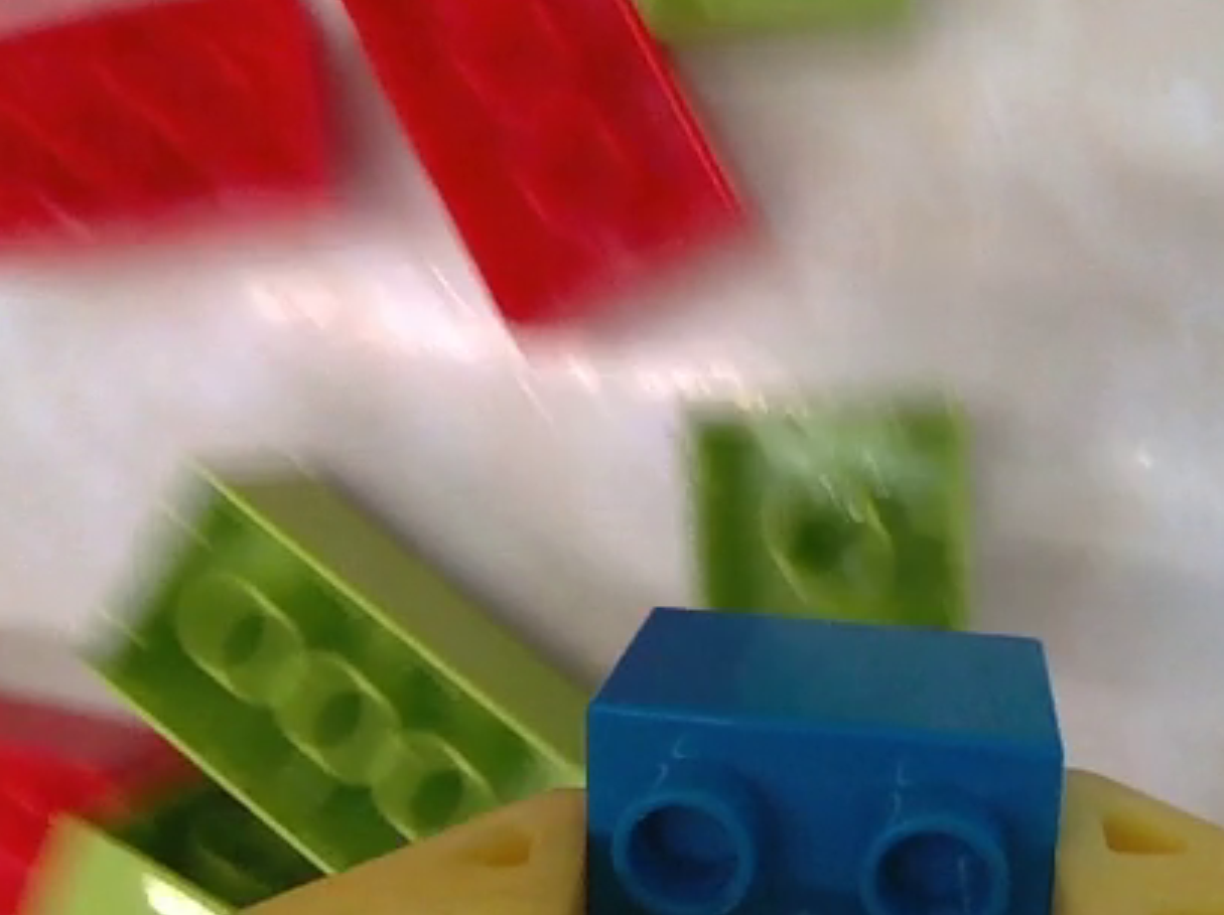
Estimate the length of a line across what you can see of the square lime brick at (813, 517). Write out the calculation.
Actual size ≈ 3.1 cm
Endpoints: (696, 517), (968, 517)
Size in pixels = 968 − 696 = 272 px
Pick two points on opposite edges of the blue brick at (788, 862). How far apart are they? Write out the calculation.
Actual size ≈ 2.9 cm
Endpoints: (590, 862), (1053, 862)
Size in pixels = 1053 − 590 = 463 px
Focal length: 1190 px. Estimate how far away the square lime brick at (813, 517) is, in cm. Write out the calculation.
Distance from the camera = focal length × actual size ÷ size in pixels = 1190 × 3.1 ÷ 272 = 13.6 cm
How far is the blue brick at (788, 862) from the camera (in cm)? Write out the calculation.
Distance from the camera = focal length × actual size ÷ size in pixels = 1190 × 2.9 ÷ 463 = 7.5 cm
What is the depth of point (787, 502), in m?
0.14
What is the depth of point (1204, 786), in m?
0.15
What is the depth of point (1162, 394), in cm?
15.0
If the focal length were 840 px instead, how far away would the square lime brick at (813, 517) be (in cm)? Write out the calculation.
Distance from the camera = focal length × actual size ÷ size in pixels = 840 × 3.1 ÷ 272 = 9.6 cm
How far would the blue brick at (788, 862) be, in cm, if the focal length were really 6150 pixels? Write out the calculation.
Distance from the camera = focal length × actual size ÷ size in pixels = 6150 × 2.9 ÷ 463 = 38.5 cm
